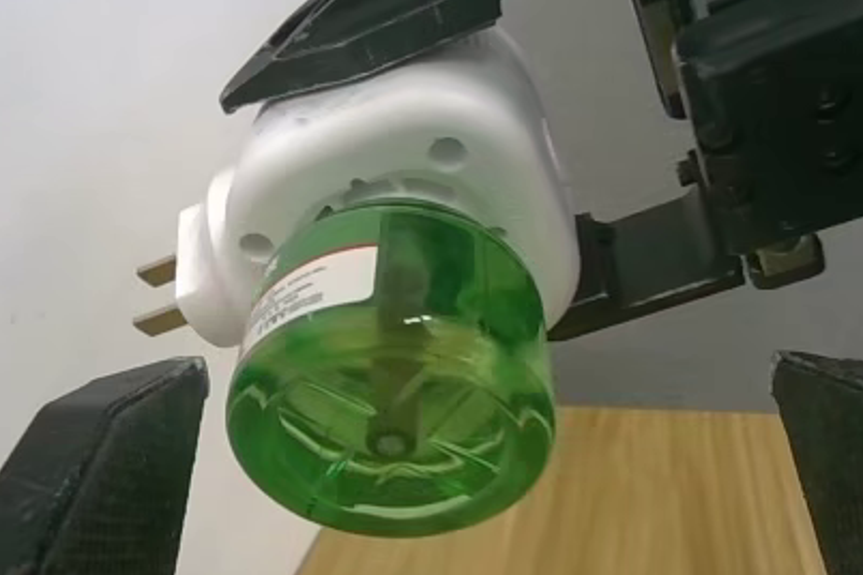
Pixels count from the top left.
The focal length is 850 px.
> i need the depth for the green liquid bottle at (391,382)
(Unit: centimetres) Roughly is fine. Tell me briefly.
From the viewpoint of this photo, the green liquid bottle at (391,382) is 10 centimetres away.
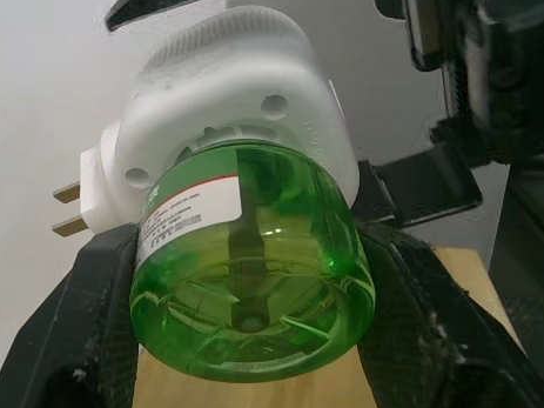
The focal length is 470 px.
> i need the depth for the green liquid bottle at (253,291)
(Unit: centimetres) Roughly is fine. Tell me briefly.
From the viewpoint of this photo, the green liquid bottle at (253,291) is 7 centimetres away.
